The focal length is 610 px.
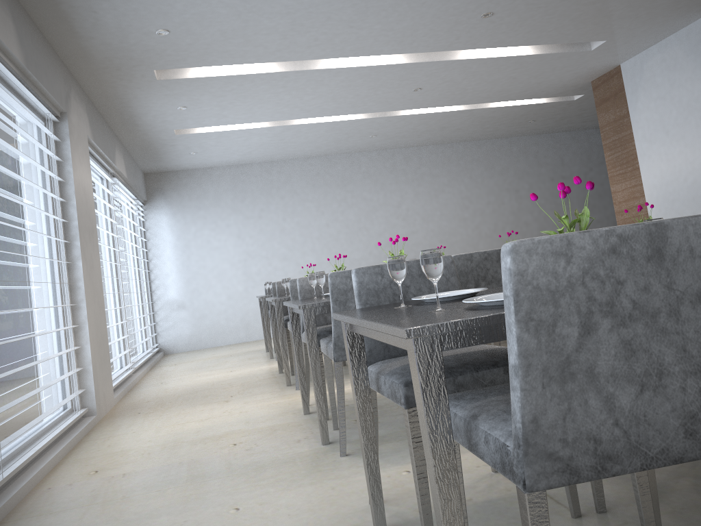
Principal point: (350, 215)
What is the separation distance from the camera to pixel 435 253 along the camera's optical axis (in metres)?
1.35

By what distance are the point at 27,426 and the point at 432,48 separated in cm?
394

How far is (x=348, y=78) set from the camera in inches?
218

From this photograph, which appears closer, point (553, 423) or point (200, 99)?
point (553, 423)

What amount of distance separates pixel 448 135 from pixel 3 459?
23.3ft

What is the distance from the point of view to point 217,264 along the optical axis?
27.8 feet

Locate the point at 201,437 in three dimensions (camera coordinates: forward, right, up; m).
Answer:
(3.18, -0.78, -1.17)

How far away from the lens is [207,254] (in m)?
8.45

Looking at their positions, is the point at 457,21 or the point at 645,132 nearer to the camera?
the point at 457,21

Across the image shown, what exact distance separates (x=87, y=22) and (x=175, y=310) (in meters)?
5.23

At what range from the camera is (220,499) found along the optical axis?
220 cm

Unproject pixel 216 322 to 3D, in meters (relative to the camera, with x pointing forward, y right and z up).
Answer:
(8.36, -1.85, -1.48)

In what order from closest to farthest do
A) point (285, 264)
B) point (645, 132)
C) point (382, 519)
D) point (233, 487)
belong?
point (382, 519)
point (233, 487)
point (645, 132)
point (285, 264)

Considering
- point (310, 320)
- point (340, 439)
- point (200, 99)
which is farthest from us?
point (200, 99)

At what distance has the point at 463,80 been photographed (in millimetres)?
6117

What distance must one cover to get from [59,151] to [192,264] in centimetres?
437

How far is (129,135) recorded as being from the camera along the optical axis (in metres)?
6.40

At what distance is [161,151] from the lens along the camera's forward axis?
7258mm

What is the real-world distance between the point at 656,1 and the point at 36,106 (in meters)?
4.58

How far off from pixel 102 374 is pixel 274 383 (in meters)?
1.23

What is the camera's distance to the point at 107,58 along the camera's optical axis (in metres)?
4.33

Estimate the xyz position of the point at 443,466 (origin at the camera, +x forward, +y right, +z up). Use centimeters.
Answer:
(110, 17, -46)

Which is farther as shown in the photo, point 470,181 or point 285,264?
point 470,181
